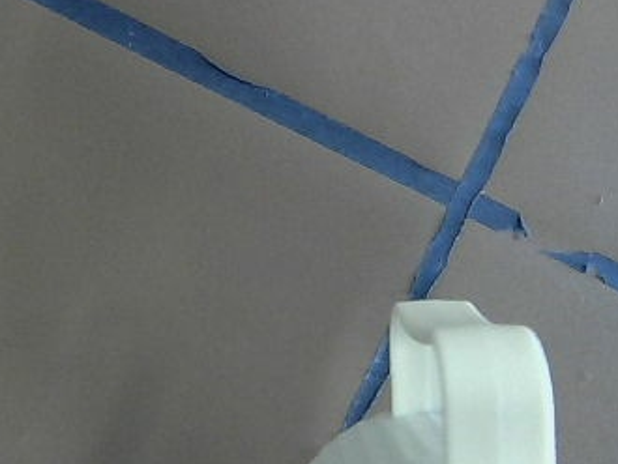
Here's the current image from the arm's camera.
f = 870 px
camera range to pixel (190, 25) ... 0.30 metres.
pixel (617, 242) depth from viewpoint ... 0.35 metres.
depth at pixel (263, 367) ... 0.32 metres.
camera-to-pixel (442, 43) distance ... 0.32 metres.
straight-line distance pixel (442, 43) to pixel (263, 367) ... 0.13 metres.
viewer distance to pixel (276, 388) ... 0.32 metres.
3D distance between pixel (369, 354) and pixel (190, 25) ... 0.14 metres.
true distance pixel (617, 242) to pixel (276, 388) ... 0.14 metres.
